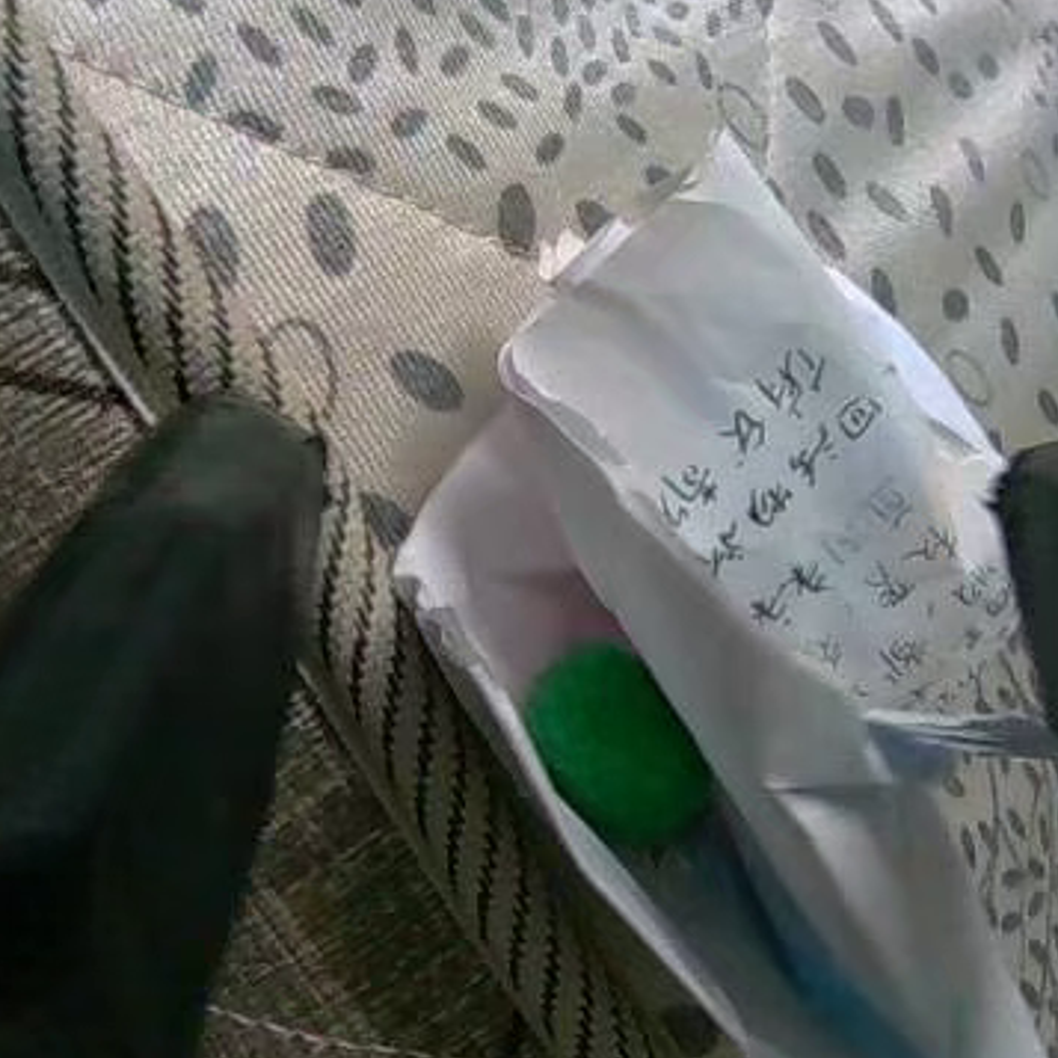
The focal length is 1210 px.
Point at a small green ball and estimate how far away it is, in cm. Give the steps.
Location: (614, 739)
Edge pixels: (558, 661), (675, 840)
Span in pixels = √((675 − 558)² + (840 − 661)²) = 214 px
True span ≈ 1.8 cm
Depth = focal length × true span ÷ span in pixels = 1210 × 1.8 ÷ 214 = 10.2 cm
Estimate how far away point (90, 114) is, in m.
0.10
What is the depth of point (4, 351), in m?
0.10
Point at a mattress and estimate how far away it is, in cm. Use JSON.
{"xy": [1032, 34], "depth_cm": 21.4}
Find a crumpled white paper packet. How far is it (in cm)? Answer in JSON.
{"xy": [754, 597], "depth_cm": 10.3}
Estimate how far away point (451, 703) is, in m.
0.10
